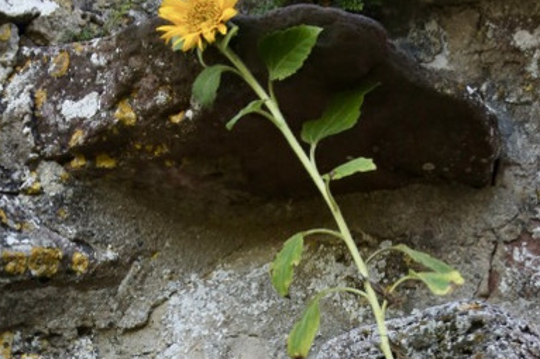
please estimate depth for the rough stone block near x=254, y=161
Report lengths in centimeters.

189.1 centimeters

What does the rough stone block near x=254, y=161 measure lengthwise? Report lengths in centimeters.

38.9 centimeters

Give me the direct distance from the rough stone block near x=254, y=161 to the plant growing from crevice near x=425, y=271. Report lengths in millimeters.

167 millimeters

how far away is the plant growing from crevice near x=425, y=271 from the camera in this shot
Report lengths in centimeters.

188.3 centimeters

